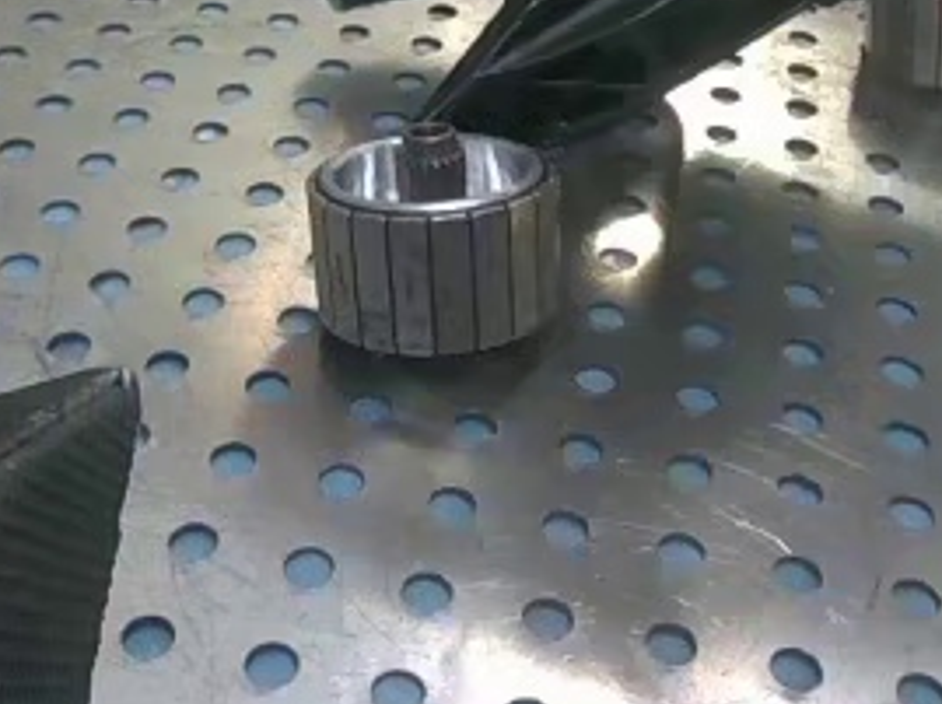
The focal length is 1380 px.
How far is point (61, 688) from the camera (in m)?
0.086
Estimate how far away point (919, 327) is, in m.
0.214
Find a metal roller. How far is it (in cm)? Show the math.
Location: (435, 218)
Endpoints: (313, 239), (558, 239)
Size in the image = 558 − 313 = 245 px
Physical size ≈ 3.5 cm
Distance from the camera = focal length × physical size ÷ size in the image = 1380 × 3.5 ÷ 245 = 19.7 cm
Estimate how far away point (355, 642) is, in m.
0.161
